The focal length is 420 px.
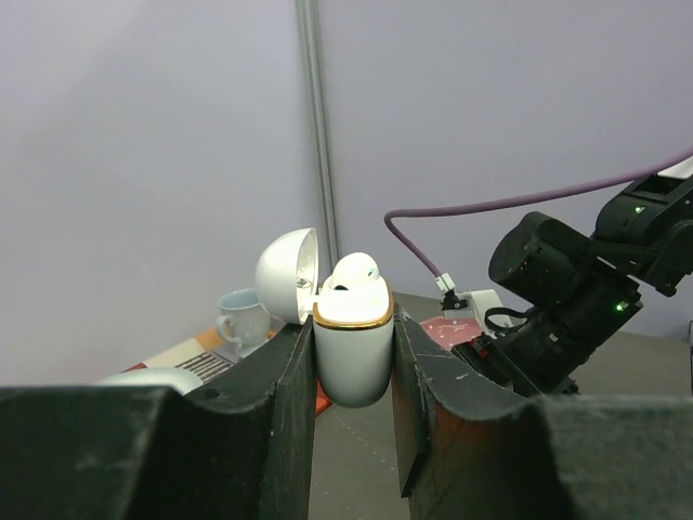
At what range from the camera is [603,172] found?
26.53 inches

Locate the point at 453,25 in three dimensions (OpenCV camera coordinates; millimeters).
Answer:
(180, -418, 746)

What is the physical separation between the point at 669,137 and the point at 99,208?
0.850 m

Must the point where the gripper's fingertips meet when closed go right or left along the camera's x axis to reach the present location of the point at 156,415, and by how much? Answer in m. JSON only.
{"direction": "left", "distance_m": 0.017}

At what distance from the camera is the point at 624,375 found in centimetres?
56.5

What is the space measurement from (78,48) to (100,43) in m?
0.032

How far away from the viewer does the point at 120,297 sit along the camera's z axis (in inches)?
26.30

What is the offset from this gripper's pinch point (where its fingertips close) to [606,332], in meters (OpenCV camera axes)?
(0.210, 0.040, 0.198)

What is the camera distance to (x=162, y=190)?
0.706 meters

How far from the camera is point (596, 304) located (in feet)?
1.122

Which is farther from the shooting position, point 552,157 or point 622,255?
point 552,157

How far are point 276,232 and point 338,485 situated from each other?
1.937 ft

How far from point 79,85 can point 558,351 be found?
687 mm

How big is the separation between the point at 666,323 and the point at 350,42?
2.594 ft

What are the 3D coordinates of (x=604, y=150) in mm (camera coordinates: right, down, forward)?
(400, -175, 664)

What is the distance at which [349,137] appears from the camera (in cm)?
95.2

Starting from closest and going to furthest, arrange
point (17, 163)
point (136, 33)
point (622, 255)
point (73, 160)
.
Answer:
point (622, 255)
point (17, 163)
point (73, 160)
point (136, 33)

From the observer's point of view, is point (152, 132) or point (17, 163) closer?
point (17, 163)

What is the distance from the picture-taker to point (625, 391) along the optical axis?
0.533 metres

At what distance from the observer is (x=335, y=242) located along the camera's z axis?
1061mm

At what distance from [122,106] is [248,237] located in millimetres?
324

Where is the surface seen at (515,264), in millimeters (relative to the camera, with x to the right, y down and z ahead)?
(129, 3, 333)

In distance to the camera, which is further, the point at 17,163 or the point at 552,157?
the point at 552,157

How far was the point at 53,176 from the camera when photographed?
1.894ft

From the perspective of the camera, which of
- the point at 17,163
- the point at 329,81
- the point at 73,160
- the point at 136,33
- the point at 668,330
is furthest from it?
the point at 329,81

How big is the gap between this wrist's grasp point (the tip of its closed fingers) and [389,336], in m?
0.035

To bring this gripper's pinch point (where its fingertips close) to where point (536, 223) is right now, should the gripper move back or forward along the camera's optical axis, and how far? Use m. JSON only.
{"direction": "forward", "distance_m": 0.188}
